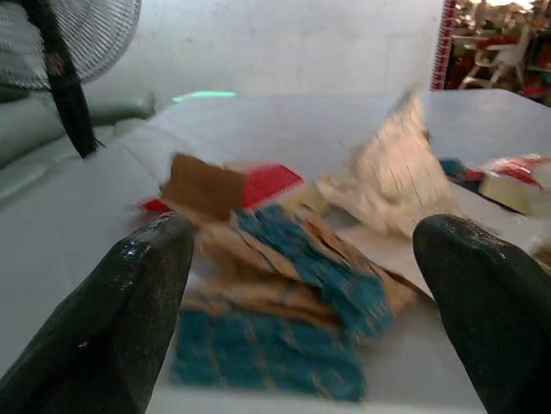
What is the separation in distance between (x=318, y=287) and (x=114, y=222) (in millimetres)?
211

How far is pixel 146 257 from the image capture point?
0.235 feet

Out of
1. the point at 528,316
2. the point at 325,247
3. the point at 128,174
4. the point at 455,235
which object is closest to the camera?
the point at 528,316

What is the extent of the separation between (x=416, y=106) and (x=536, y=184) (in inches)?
5.39

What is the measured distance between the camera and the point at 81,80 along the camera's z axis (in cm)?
72.4

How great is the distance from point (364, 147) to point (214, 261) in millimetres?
157

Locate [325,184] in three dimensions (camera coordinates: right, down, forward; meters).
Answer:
(0.043, -0.017, 0.295)

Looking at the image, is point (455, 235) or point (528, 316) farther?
point (455, 235)

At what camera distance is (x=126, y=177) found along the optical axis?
40.1 centimetres

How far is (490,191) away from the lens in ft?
1.006

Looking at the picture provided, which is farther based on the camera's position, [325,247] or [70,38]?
[70,38]

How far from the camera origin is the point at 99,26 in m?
0.668

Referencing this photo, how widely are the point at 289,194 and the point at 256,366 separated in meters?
0.173

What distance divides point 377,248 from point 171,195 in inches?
7.46

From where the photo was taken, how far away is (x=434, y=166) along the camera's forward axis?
0.269m

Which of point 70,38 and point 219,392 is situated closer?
point 219,392

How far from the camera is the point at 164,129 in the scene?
0.584 m

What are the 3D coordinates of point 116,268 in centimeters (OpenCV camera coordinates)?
(-3.1, 1.3, 6.7)

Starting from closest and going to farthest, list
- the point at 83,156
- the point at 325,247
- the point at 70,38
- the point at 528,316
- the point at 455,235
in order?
the point at 528,316 < the point at 455,235 < the point at 325,247 < the point at 70,38 < the point at 83,156

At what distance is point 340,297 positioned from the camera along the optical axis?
0.580 feet

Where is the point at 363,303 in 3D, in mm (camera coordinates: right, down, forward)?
(44, 49, 173)

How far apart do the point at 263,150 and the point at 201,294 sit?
30.3 cm

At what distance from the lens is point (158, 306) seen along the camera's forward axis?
0.075 meters
